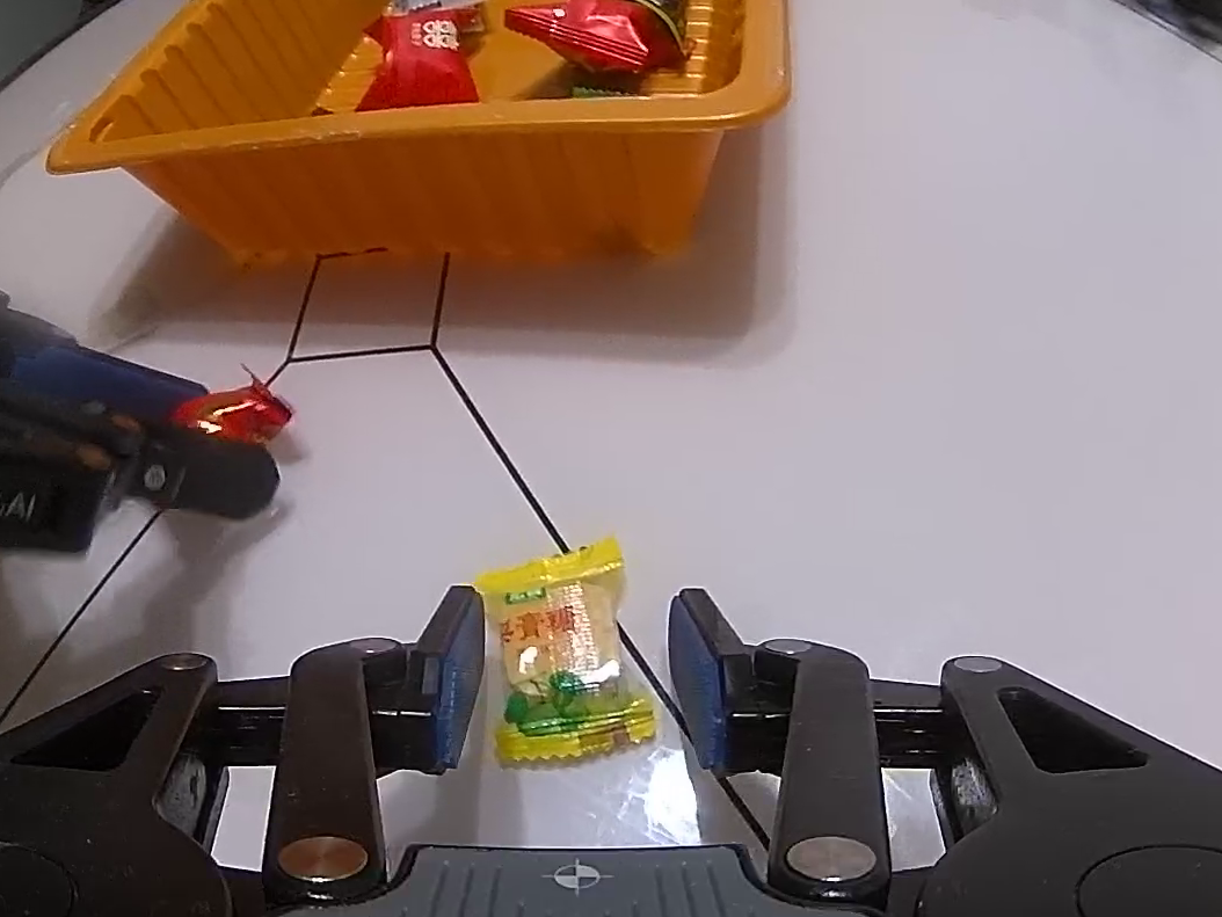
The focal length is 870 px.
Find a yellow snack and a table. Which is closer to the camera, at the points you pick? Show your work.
Yellow snack: at (565, 664), depth ≈ 16.5 cm
Table: at (1041, 410), depth ≈ 19.9 cm
Compare the depths: 16.5 < 19.9
Answer: yellow snack
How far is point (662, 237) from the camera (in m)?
0.239
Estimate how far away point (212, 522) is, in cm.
21.4
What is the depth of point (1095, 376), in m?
0.203
